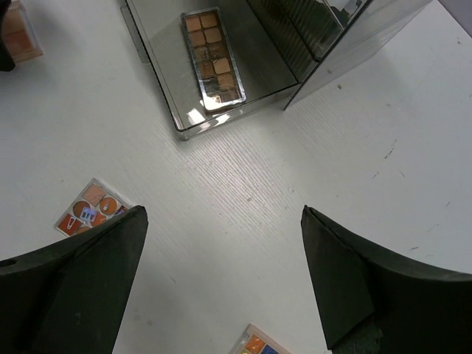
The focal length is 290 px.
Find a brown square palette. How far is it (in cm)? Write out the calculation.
Position in the image: (220, 84)
Edges: (193, 64), (232, 53)
Size in the image = √((232 - 193)² + (64 - 53)²) = 41 px
Physical size ≈ 5.1 cm
Depth = focal length × physical size / size in the image = 290 × 5.1 / 41 = 36.1 cm
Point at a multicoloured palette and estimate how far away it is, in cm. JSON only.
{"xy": [97, 204], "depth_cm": 33.1}
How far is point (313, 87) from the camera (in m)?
0.352
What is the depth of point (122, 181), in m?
0.339
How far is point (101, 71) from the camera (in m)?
0.352
